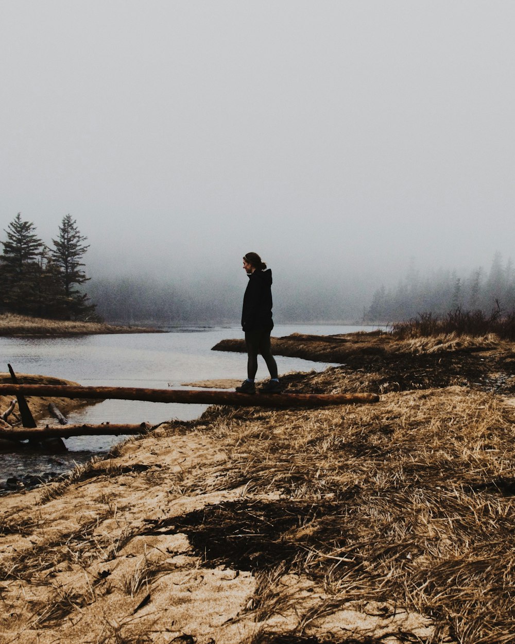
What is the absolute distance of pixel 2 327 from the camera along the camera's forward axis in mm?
45750

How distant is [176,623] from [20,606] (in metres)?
0.97

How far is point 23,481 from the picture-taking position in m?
5.66

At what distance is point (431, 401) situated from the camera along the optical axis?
6930 mm

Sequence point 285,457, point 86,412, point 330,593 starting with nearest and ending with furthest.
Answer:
point 330,593 → point 285,457 → point 86,412

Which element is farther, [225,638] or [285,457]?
[285,457]

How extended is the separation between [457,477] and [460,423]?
1.89 m

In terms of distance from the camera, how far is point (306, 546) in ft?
8.76

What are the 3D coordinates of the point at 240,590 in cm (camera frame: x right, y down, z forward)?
(-10, 156, 229)

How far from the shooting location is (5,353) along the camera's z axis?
25.4 meters

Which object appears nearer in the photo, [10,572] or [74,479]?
[10,572]

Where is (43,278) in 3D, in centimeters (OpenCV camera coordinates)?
(-3048, -618, 5600)

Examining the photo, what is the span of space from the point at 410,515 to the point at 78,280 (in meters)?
67.3

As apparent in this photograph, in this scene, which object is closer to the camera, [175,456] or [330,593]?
[330,593]

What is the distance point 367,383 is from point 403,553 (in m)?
7.96

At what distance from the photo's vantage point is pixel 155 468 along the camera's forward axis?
187 inches

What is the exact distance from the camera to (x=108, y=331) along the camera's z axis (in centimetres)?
5956

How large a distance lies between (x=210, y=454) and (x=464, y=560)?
3356mm

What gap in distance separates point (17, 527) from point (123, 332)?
62629 millimetres

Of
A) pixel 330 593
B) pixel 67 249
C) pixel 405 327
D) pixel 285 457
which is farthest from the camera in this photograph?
pixel 67 249

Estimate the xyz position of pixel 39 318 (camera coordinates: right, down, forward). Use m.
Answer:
(-30.47, -0.54, 55.06)

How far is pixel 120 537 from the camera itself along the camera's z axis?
297cm

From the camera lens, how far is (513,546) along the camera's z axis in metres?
2.58
